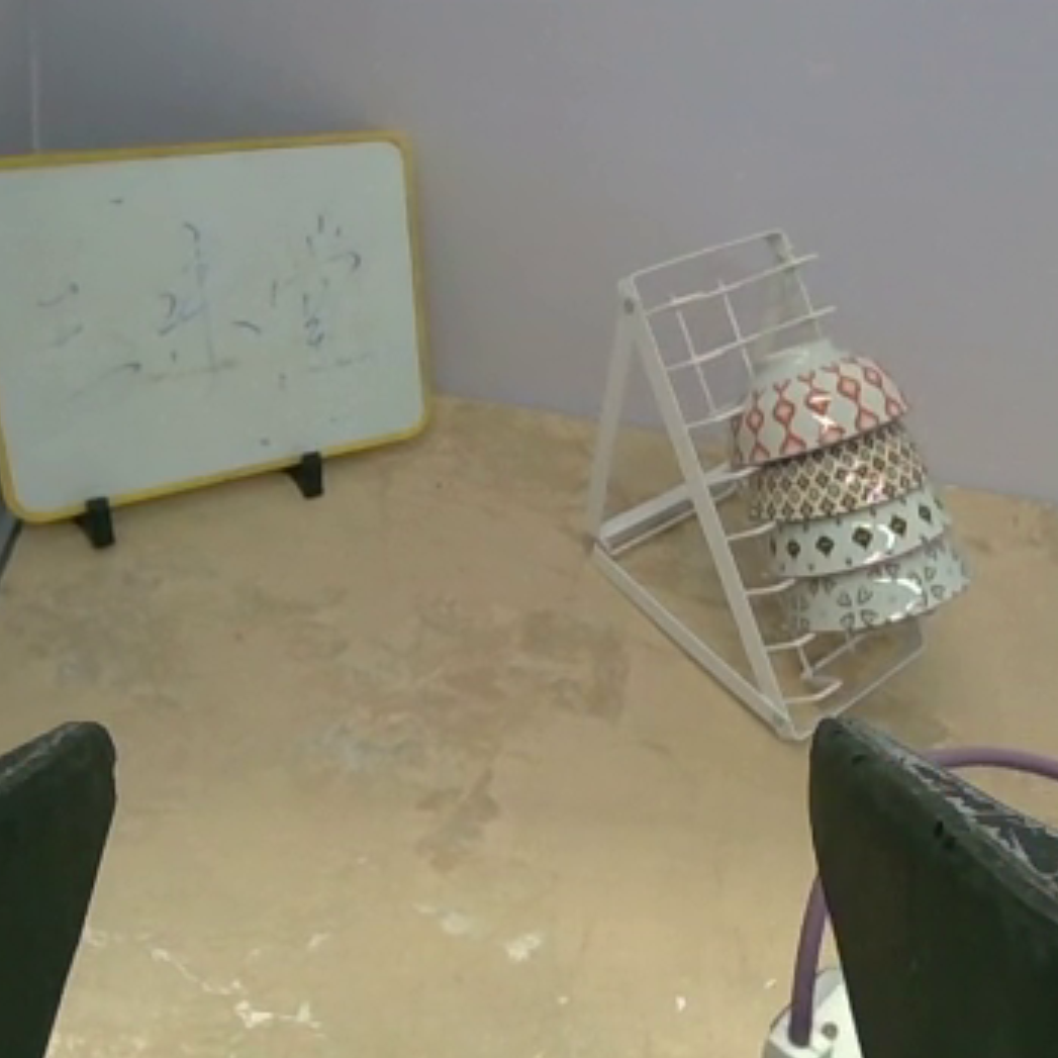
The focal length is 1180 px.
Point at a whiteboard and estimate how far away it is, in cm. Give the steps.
Pixel: (195, 316)
Opposite edges: (172, 149), (214, 480)
Span in the image = sqrt((214 - 172)^2 + (480 - 149)^2) = 334 px
Actual span: about 20.8 cm
Distance from the camera = focal length * actual span / span in the image = 1180 * 20.8 / 334 = 73.5 cm
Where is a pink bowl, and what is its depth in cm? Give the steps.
Pixel: (823, 398)
Opposite edges: (734, 422), (884, 372)
Span in the image = sqrt((884 - 734)^2 + (422 - 372)^2) = 158 px
Actual span: about 9.3 cm
Distance from the camera = focal length * actual span / span in the image = 1180 * 9.3 / 158 = 69.5 cm
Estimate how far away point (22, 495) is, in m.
0.709
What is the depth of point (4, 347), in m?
0.681
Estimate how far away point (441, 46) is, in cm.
75.1
